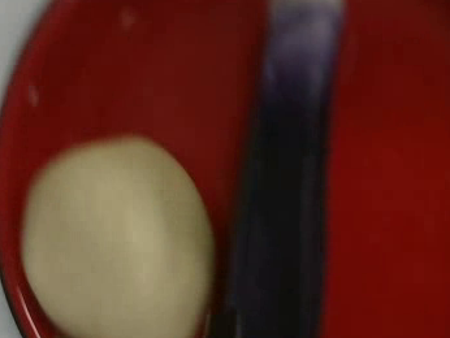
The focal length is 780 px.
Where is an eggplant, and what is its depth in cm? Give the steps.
Position in the image: (276, 274)
Opposite edges: (248, 159), (326, 164)
Apparent size = sqrt((326 - 248)**2 + (164 - 159)**2) = 78 px
Real size ~ 3.2 cm
Depth = focal length * real size / apparent size = 780 * 3.2 / 78 = 32.0 cm
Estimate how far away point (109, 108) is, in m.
0.355
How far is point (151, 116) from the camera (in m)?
0.352
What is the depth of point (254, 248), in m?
0.321
